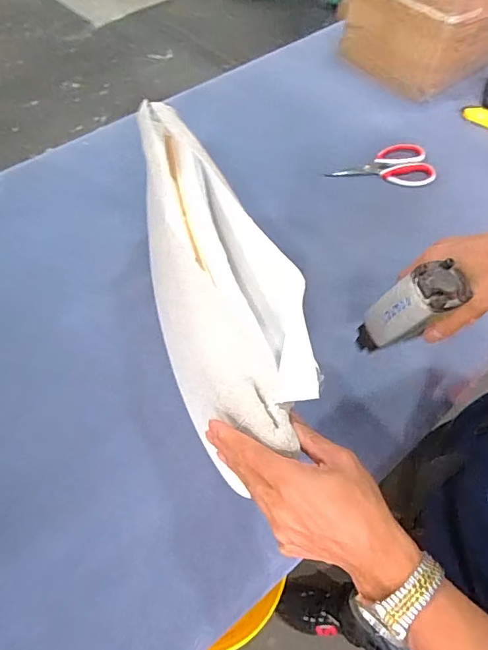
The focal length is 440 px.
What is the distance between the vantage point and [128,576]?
0.449 m

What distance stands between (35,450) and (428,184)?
2.436 ft

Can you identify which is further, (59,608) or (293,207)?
(293,207)

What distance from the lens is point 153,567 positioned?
0.455 meters

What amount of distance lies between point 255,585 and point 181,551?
85 millimetres

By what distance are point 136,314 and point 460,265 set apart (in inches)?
15.67

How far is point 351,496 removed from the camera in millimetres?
316

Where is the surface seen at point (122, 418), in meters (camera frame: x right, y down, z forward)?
(-0.146, 0.112, 0.532)

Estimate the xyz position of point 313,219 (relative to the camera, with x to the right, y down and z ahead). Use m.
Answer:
(0.115, -0.174, 0.729)

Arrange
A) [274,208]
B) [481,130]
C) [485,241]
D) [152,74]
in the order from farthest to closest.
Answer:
[152,74]
[481,130]
[274,208]
[485,241]

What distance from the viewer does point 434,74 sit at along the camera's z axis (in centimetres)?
89.0

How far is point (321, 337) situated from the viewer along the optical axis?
0.618 metres

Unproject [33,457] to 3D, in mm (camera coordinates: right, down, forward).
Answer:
(-234, 148, 493)

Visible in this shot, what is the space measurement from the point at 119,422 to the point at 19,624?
0.212m

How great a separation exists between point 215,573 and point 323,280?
1.359ft

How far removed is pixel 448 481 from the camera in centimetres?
44.2

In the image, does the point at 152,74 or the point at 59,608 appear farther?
the point at 152,74

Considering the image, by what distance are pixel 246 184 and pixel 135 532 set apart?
546 millimetres

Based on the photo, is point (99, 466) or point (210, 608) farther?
point (99, 466)

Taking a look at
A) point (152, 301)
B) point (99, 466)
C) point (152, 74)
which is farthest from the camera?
point (152, 74)

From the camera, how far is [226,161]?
2.525 feet

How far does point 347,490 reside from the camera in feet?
1.043

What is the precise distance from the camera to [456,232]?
0.741 m
